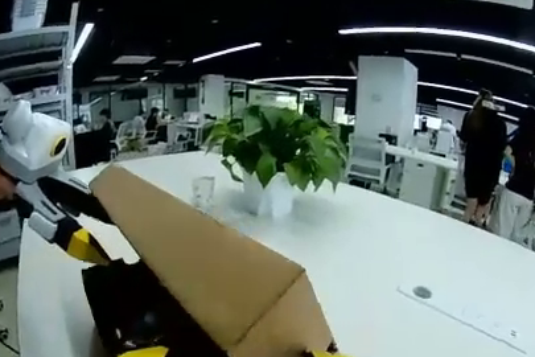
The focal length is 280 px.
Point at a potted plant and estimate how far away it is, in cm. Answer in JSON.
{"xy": [285, 150], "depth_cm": 64.2}
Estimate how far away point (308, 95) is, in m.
5.623
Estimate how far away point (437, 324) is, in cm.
34.1
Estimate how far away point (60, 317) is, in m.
0.348
